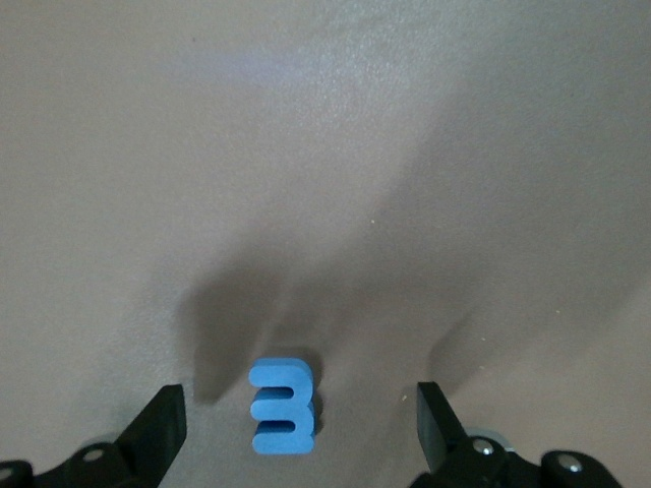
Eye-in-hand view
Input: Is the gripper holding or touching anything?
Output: No, the gripper does not appear to be holding anything.
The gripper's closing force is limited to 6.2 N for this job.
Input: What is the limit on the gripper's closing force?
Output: The closing force is limited to 6.2 N.
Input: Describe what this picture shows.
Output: A small blue piece shaped like a 3 or a rounded letter lies on a plain greyish surface, with two black gripper fingers at the bottom edge and soft shadows around them.
Input: The spot at (246,438) to the blue letter at (283,404), how far? Report lengths in millimeters. No need to be exact. Leave out the unit.
Output: 26
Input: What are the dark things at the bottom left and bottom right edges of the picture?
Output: Black gripper fingers
